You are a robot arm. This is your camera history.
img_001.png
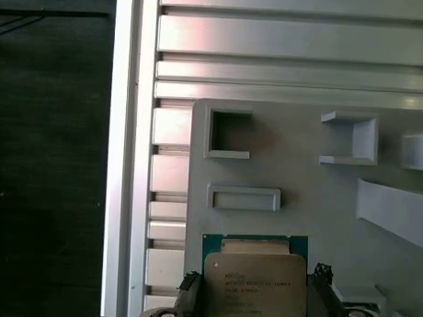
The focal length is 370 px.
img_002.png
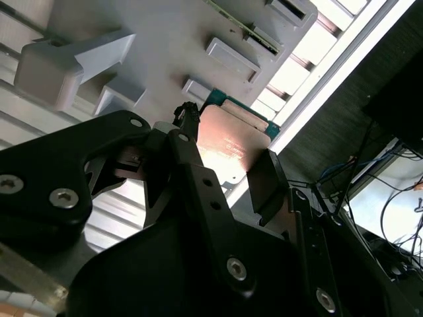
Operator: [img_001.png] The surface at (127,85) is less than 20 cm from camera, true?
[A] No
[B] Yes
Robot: A
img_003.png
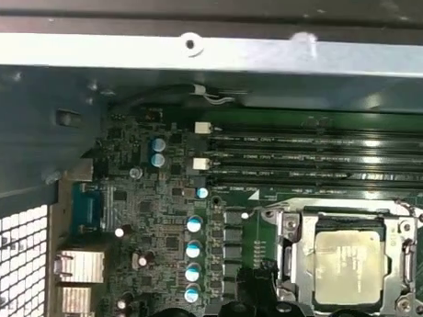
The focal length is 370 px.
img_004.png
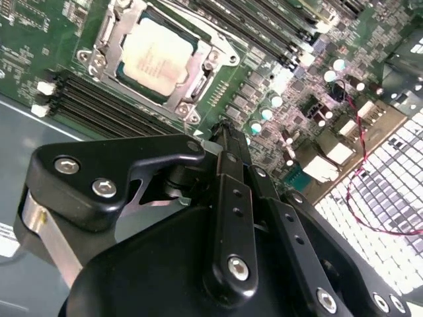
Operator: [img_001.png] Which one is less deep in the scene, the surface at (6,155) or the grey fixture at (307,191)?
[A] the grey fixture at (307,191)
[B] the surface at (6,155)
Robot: A
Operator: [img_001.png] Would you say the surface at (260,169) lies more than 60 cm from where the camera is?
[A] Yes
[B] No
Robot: B
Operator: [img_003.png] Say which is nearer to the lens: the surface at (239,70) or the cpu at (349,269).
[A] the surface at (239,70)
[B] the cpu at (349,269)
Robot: A
